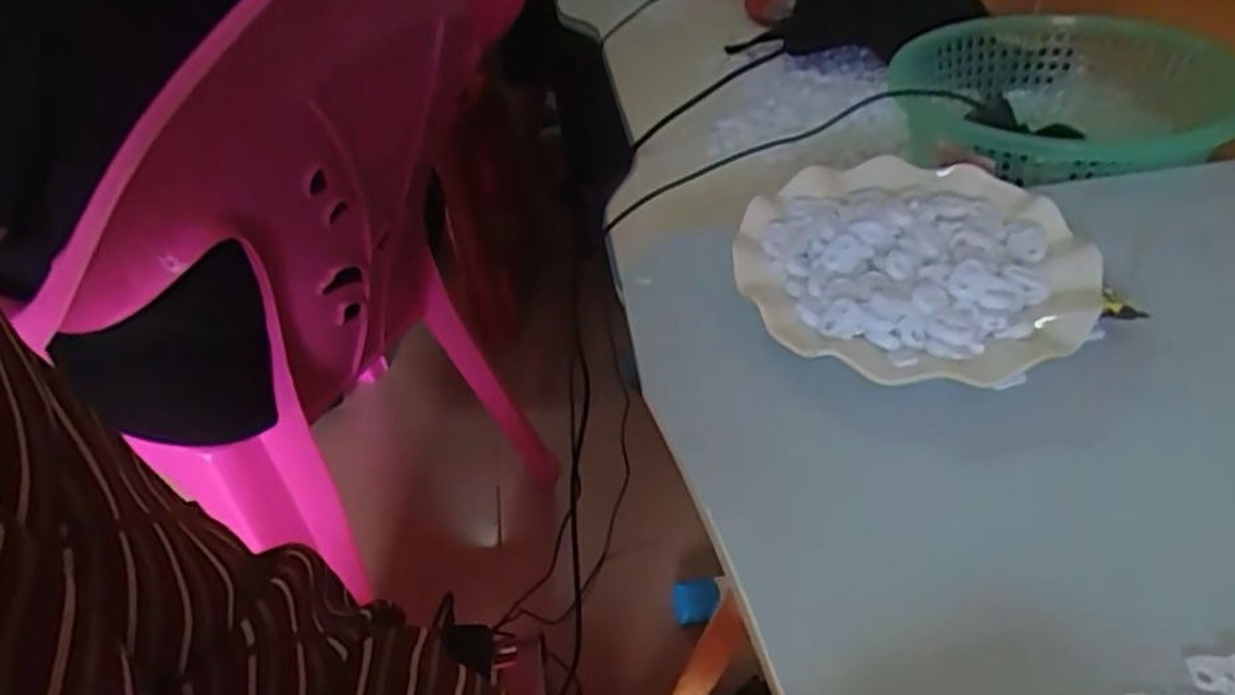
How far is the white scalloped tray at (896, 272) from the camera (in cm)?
41.5
